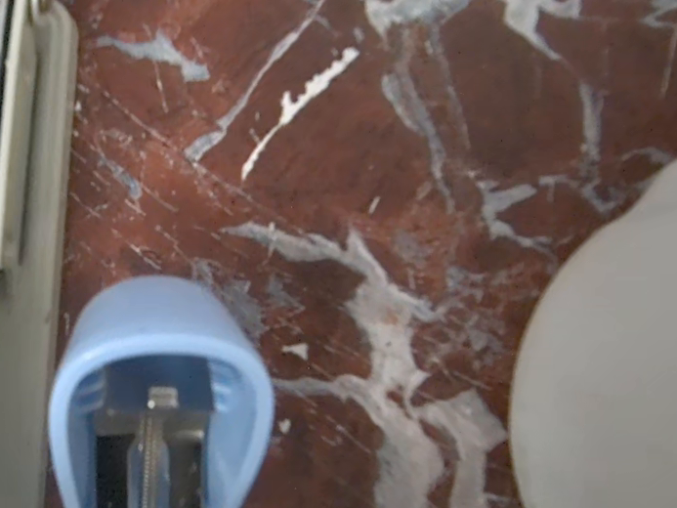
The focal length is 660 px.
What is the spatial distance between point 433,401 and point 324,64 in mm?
65

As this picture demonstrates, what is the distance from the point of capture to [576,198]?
0.151 m

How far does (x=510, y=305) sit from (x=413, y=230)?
0.023 m

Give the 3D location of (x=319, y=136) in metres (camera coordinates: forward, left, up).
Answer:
(0.134, 0.005, 0.021)

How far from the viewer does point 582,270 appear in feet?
0.426

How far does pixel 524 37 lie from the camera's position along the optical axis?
0.149m

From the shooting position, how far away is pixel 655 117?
6.17 inches

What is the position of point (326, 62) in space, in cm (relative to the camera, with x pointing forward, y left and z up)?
(13.5, 0.4, 3.5)

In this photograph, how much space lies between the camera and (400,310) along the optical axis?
138mm

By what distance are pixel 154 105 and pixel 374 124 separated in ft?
0.141

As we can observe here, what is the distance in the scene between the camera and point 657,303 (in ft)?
0.350

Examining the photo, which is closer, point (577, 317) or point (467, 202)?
point (577, 317)

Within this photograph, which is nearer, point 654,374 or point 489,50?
point 654,374

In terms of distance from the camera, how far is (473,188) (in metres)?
0.144

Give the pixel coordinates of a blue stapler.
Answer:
(157, 395)

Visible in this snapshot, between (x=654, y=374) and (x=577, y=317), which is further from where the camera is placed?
(x=577, y=317)

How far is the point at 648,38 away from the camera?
15.7cm

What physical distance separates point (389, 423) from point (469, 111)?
0.193 ft
